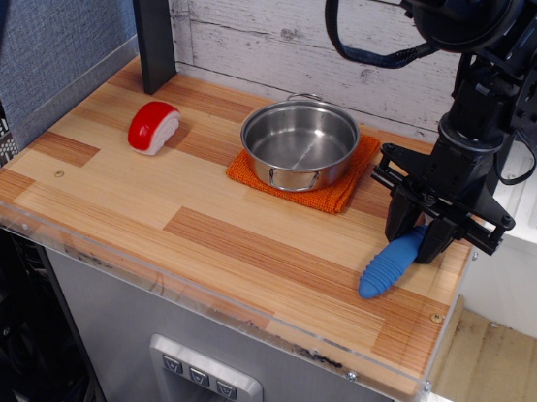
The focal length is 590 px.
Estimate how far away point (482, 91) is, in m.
0.35
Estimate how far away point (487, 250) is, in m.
0.40
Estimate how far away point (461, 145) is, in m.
0.36
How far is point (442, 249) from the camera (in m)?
0.41
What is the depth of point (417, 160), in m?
0.42
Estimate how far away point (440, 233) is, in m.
0.41
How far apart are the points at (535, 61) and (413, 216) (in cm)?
15.7
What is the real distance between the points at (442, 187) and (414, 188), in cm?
2.6
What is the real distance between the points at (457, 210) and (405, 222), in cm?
4.5
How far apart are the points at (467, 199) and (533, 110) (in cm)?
7.0
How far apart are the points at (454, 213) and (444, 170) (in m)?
0.04
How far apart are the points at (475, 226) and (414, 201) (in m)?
0.04
